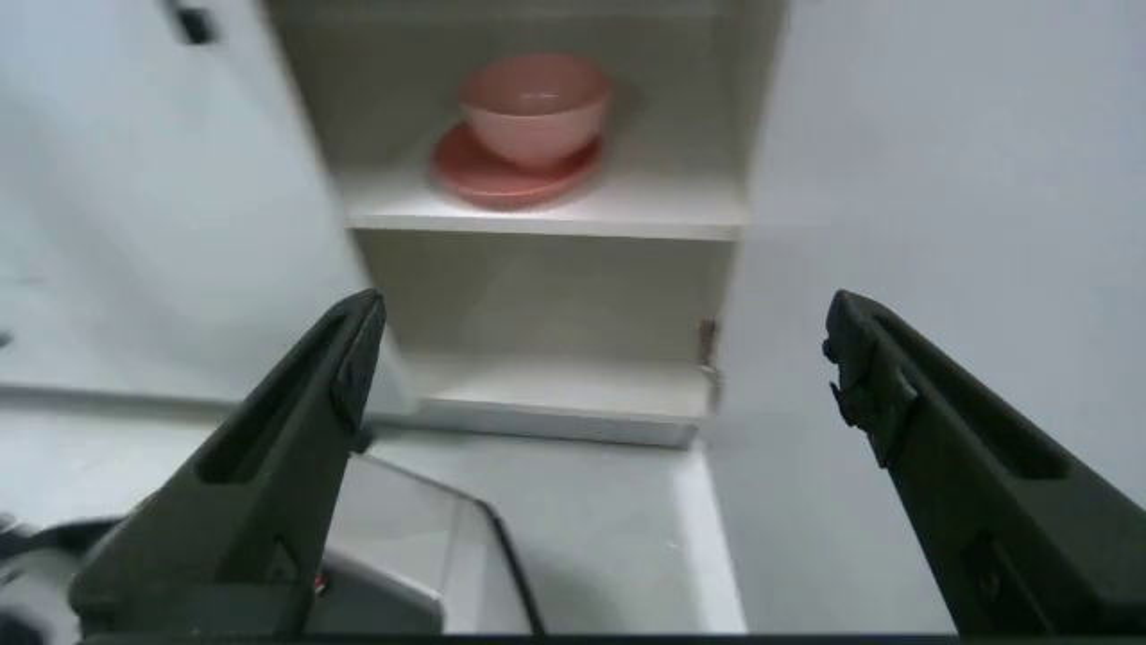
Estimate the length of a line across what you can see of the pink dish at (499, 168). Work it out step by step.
Real size ≈ 14.7 cm
Opposite edges: (435, 161), (584, 179)
Size in pixels = √((584 − 435)² + (179 − 161)²) = 150 px
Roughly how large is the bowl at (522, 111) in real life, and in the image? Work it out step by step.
Real size ≈ 12.4 cm
Opposite edges: (464, 111), (606, 111)
Size in pixels = 606 − 464 = 142 px
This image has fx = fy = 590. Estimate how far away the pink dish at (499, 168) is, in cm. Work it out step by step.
Distance from the camera = focal length × real size ÷ size in pixels = 590 × 14.7 ÷ 150 = 57.8 cm
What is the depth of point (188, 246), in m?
0.56
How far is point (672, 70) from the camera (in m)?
0.67
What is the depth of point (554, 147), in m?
0.52
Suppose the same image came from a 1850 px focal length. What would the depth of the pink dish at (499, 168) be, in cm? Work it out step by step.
Distance from the camera = focal length × real size ÷ size in pixels = 1850 × 14.7 ÷ 150 = 181.3 cm
